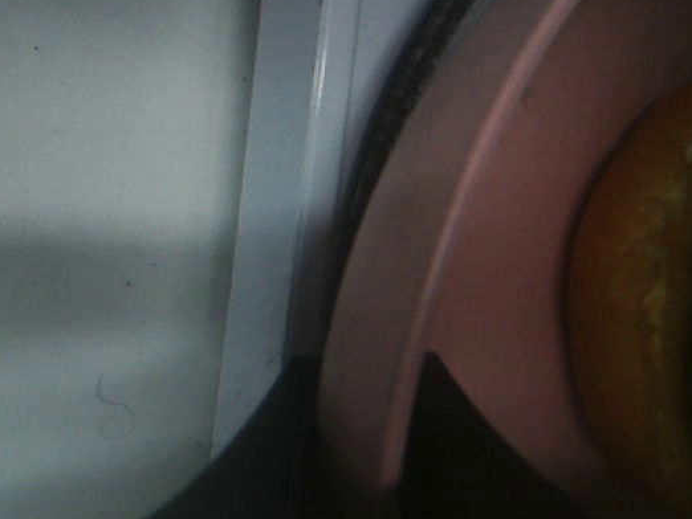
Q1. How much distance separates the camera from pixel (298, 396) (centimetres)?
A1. approx. 9.9 cm

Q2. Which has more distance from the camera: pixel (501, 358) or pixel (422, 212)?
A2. pixel (501, 358)

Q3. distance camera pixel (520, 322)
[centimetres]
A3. approx. 14.2 cm

